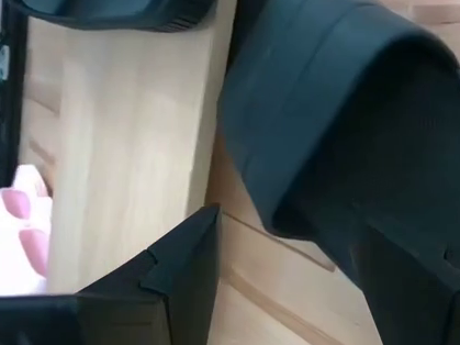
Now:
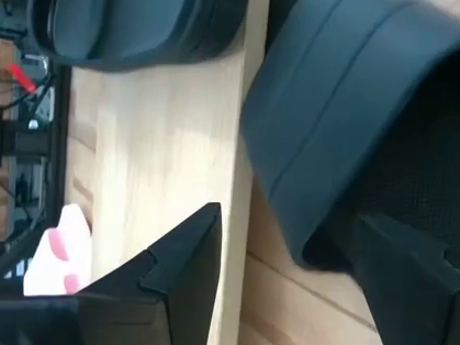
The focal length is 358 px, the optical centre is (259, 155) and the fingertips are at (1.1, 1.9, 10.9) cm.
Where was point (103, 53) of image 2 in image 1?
[74, 11]
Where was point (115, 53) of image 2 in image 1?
[87, 13]
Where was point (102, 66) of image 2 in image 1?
[73, 24]
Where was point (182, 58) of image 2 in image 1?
[159, 26]
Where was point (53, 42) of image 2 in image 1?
out of view
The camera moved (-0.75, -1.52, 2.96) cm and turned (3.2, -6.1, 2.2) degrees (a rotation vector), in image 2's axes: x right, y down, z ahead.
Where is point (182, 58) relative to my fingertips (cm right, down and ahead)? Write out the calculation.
Match in image 1: (159, 26)
Lens distortion: too large to triangulate
Depth ~ 16.8 cm
Right of the camera = (x - centre x) * depth / focal length = (182 - 259) * 16.8 / 358 = -3.6 cm
Down from the camera = (y - centre y) * depth / focal length = (58 - 155) * 16.8 / 358 = -4.6 cm
Offset = (right, down, depth) - fingertips = (-3.6, -4.6, 16.8) - (1.1, 1.9, 10.9) = (-4.7, -6.5, 5.9) cm
Would the fingertips close on that exact spot? no
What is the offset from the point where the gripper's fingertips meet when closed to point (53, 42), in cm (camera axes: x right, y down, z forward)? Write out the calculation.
Match in image 1: out of view, so can't triangulate
Depth ~ 25.0 cm
Right of the camera ~ -14.6 cm
Down from the camera ~ -8.0 cm
Offset = (right, down, depth) - fingertips = (-14.6, -8.0, 25.0) - (1.1, 1.9, 10.9) = (-15.7, -9.9, 14.1) cm
Would the fingertips close on that exact spot? no
